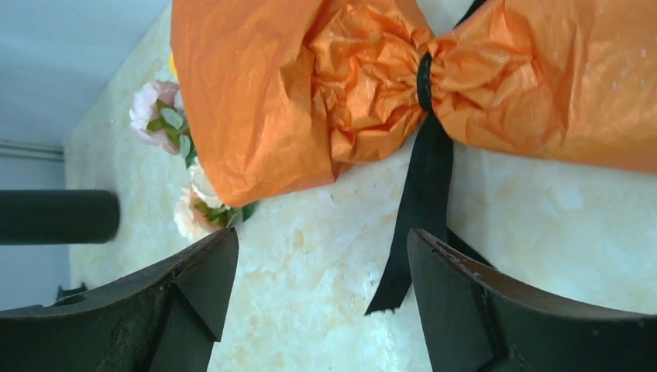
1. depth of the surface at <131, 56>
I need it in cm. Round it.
Around 60 cm
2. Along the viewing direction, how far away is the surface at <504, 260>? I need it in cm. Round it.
Around 22 cm
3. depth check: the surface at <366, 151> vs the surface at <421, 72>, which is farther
The surface at <366, 151>
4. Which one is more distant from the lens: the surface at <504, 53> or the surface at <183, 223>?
The surface at <183, 223>
